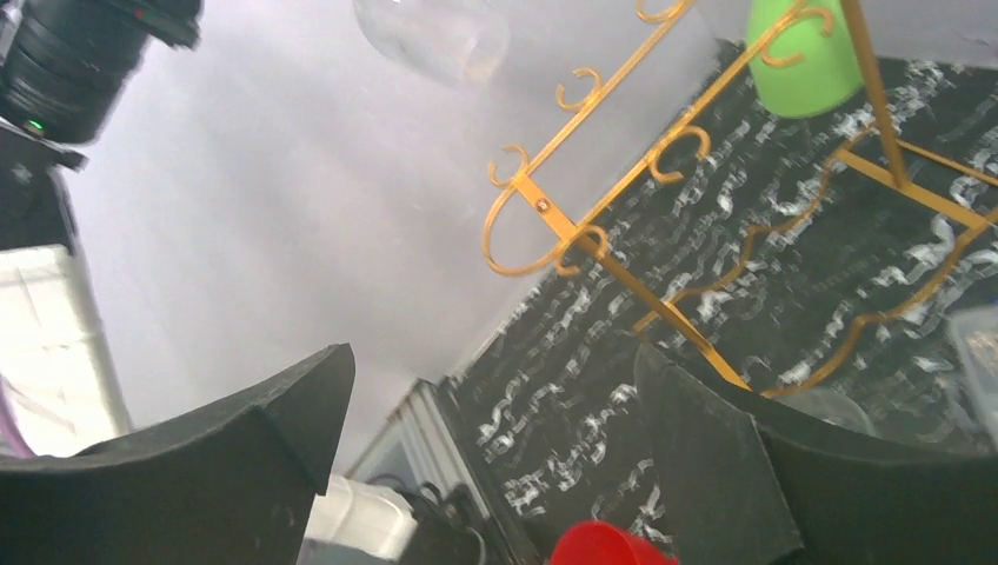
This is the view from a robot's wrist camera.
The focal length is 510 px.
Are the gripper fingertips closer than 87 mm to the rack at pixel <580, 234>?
No
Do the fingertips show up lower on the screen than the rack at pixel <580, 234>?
Yes
